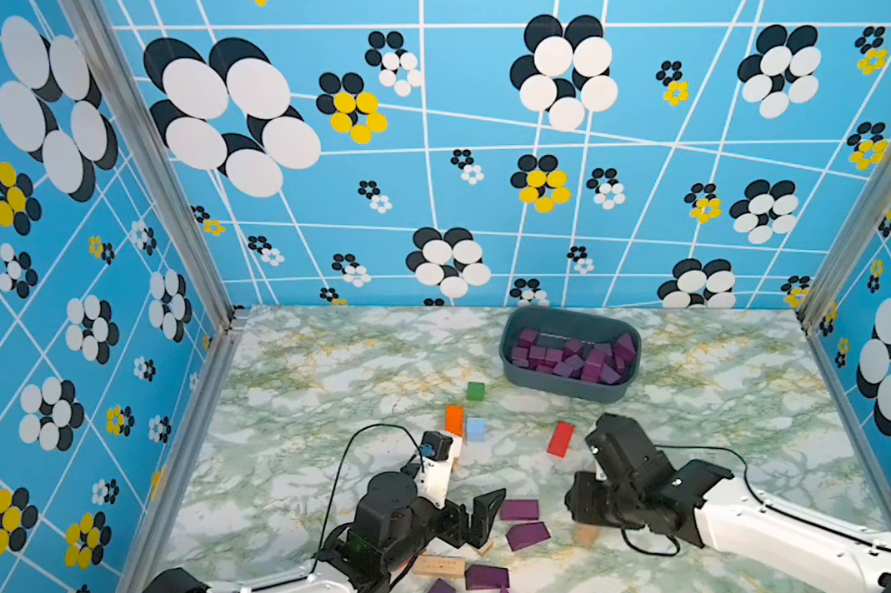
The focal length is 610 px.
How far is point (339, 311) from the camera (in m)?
1.242
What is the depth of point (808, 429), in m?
1.055
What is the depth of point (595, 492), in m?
0.789
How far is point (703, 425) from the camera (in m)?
1.064
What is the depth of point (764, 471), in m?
1.002
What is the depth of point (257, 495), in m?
0.979
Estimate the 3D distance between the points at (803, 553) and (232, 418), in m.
0.901
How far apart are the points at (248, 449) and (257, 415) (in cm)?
6.9
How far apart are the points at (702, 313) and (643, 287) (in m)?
0.131
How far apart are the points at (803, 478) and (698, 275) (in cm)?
42.9
